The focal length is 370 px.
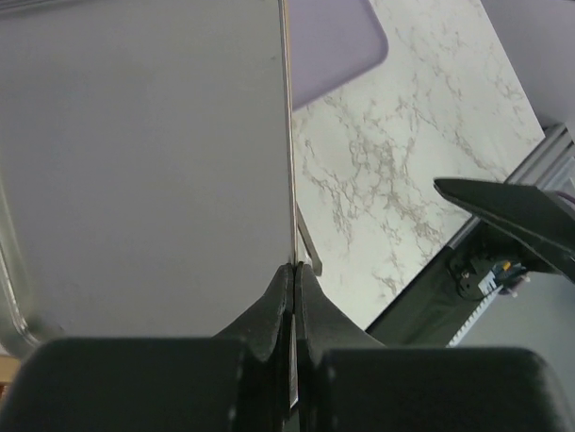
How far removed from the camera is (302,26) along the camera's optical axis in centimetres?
48.2

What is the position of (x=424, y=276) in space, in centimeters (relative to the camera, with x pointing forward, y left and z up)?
(54.3, -20.5, -9.1)

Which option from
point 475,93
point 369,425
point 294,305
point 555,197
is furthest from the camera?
point 475,93

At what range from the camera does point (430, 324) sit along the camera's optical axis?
54.2cm

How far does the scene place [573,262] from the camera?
160mm

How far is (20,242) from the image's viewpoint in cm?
22.5

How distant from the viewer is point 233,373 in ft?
0.109

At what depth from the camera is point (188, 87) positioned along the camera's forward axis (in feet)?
0.641

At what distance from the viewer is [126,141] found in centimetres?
20.4

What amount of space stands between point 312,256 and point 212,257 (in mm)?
280

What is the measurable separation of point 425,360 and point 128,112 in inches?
8.16

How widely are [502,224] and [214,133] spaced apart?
0.150 m

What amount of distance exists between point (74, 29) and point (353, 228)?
0.382 meters

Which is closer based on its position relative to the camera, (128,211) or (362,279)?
(128,211)

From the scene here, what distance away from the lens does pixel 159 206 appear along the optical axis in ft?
0.679

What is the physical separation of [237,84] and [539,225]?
163mm

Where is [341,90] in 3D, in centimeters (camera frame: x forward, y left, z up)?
(50.4, -7.4, 17.2)

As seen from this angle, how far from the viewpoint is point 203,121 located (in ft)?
0.647

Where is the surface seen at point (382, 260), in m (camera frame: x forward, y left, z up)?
(0.518, -0.134, -0.063)

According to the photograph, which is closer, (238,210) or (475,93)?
(238,210)

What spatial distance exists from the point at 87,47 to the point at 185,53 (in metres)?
0.054

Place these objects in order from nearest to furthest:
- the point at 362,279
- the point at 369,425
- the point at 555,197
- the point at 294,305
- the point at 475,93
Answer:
the point at 369,425 < the point at 294,305 < the point at 555,197 < the point at 362,279 < the point at 475,93

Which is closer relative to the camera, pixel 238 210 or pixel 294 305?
pixel 294 305
